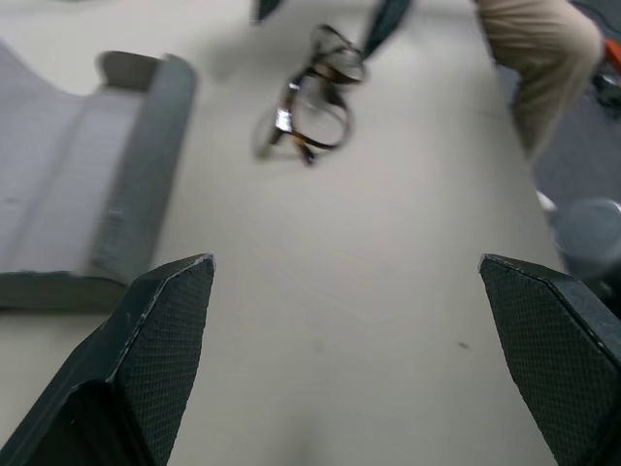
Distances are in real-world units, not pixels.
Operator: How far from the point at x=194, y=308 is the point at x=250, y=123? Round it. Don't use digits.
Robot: Seventeen centimetres.
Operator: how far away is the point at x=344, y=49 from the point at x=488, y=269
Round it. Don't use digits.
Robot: Twenty-four centimetres.
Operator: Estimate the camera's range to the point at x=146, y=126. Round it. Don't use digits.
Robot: Nineteen centimetres.
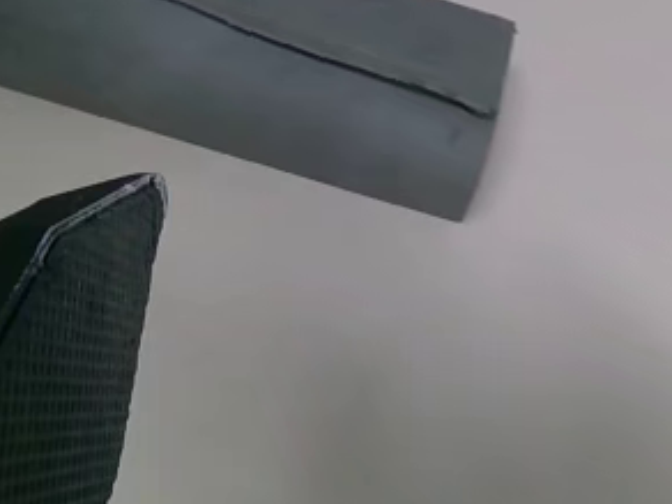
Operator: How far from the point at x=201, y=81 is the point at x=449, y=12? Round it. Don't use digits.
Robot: Seven centimetres.
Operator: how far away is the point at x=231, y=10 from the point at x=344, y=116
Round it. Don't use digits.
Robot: Four centimetres.
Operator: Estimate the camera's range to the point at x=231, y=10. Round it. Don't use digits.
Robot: Twenty-two centimetres.
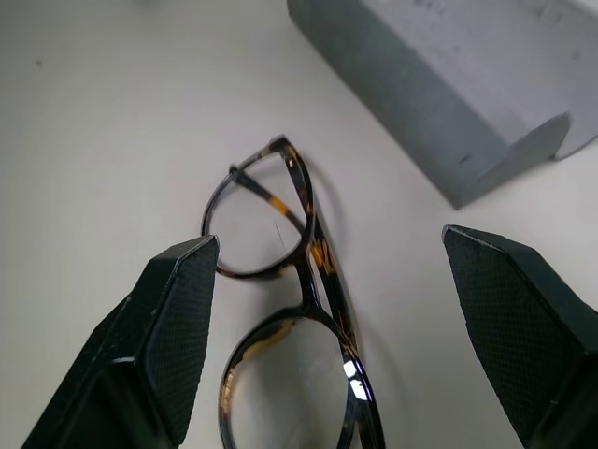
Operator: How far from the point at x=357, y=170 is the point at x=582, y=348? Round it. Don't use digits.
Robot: Twelve centimetres.
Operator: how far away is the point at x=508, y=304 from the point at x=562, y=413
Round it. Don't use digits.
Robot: Two centimetres.
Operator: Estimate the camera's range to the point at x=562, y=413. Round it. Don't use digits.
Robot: Six centimetres.
